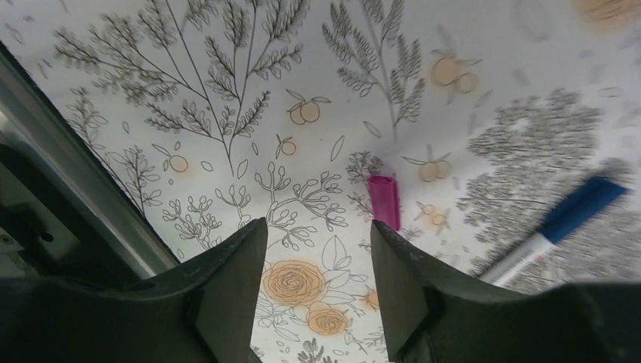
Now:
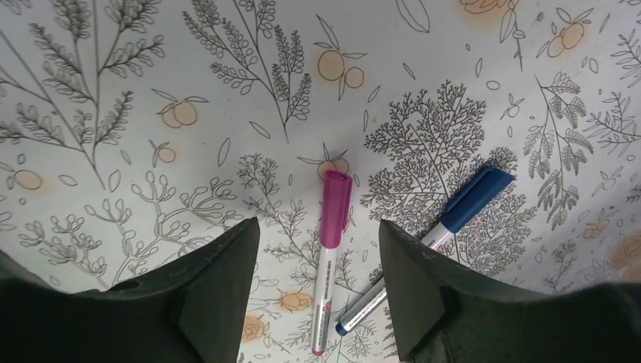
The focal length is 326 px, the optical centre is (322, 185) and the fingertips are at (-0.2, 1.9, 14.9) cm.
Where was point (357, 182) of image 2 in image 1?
[455, 185]
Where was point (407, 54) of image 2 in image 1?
[521, 61]
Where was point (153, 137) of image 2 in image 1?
[279, 132]
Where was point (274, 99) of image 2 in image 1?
[389, 101]
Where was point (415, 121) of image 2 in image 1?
[521, 127]
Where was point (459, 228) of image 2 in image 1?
[556, 241]
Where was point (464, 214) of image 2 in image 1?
[564, 226]
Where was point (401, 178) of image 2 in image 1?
[501, 183]
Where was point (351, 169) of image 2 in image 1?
[452, 172]
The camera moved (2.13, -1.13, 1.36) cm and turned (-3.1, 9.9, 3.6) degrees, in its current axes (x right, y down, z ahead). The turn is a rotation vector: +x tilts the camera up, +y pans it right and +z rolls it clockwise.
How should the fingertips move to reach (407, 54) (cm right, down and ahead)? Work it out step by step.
Same point in image 1: (521, 61)
Lens distortion: small
Without the rotation = (521, 61) rotated by (3.1, -9.9, -3.6) degrees = (446, 42)
Disparity in x = 446 - 407 = 39 px
Pixels from centre = 446 - 322 = 124 px
Depth = (focal length * move right - pixels from centre * move ahead) / disparity = (326 * 2.13 - 124 * 1.36) / 39 = (694.38 - 168.64) / 39 = 525.74 / 39 = 13.5 cm
Right of the camera = (x - centre x) * depth / focal length = (407 - 322) * 13.5 / 326 = 3.5 cm
Down from the camera = (y - centre y) * depth / focal length = (54 - 185) * 13.5 / 326 = -5.4 cm
From the fingertips = (right, down, depth) - fingertips = (3.5, -5.4, 13.5) - (-0.2, 1.9, 14.9) = (3.7, -7.3, -1.4) cm
Between the fingers? no
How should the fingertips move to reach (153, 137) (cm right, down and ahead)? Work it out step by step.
Same point in image 1: (279, 132)
Lens distortion: small
Without the rotation = (279, 132) rotated by (3.1, -9.9, -3.6) degrees = (215, 116)
Disparity in x = 215 - 153 = 62 px
Pixels from centre = 215 - 322 = -107 px
Depth = (focal length * move right - pixels from centre * move ahead) / disparity = (326 * 2.13 - (-107) * 1.36) / 62 = (694.38 - (-145.52)) / 62 = 839.9 / 62 = 13.5 cm
Right of the camera = (x - centre x) * depth / focal length = (153 - 322) * 13.5 / 326 = -7.0 cm
Down from the camera = (y - centre y) * depth / focal length = (137 - 185) * 13.5 / 326 = -2.0 cm
From the fingertips = (right, down, depth) - fingertips = (-7.0, -2.0, 13.5) - (-0.2, 1.9, 14.9) = (-6.8, -3.9, -1.4) cm
Between the fingers? no
